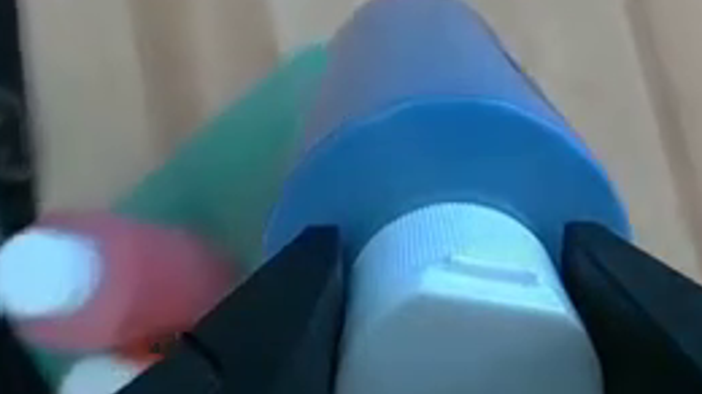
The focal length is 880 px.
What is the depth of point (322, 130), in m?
0.115
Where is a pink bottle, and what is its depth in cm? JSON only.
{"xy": [106, 279], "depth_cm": 30.1}
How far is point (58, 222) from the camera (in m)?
0.309
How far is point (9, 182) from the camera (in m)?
0.440
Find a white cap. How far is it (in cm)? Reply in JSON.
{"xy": [465, 365], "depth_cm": 8.8}
